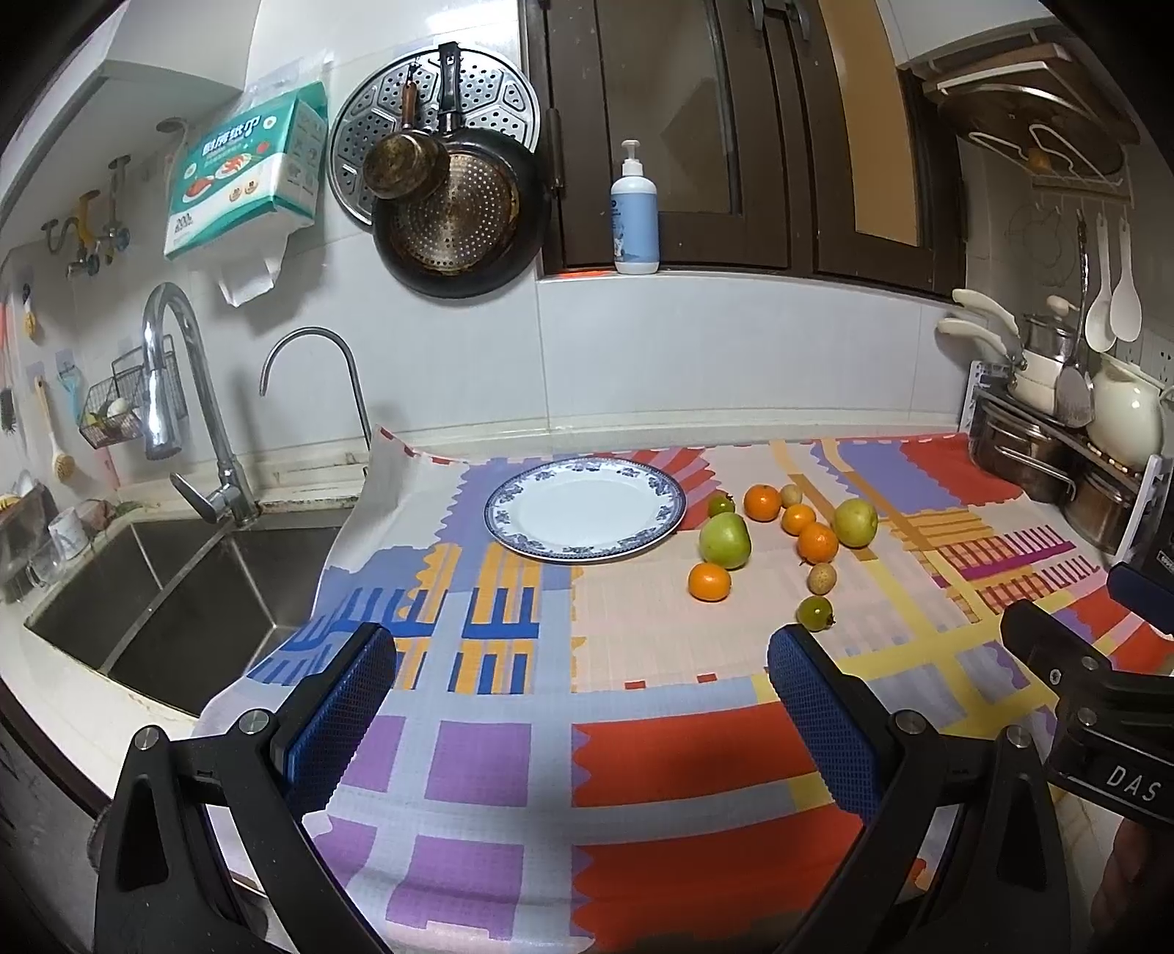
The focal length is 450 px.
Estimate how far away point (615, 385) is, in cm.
58.4
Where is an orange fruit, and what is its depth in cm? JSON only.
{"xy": [706, 577], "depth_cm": 34.9}
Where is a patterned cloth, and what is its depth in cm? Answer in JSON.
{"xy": [585, 763], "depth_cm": 23.5}
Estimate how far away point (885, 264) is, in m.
0.54
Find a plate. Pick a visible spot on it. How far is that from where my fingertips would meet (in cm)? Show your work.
Where the fingertips would meet: pixel (581, 616), depth ≈ 13.1 cm
Plate: pixel (577, 508), depth ≈ 49.8 cm
Forward = object depth - fingertip depth = 49.8 - 13.1 = 36.7 cm
Right of the fingertips ≈ -0.5 cm
Down from the fingertips ≈ -2.4 cm
Total distance = sqrt(forward^2 + right^2 + down^2) = sqrt(36.7^2 + (-0.5)^2 + (-2.4)^2) = 36.8 cm
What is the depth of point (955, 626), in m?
0.28
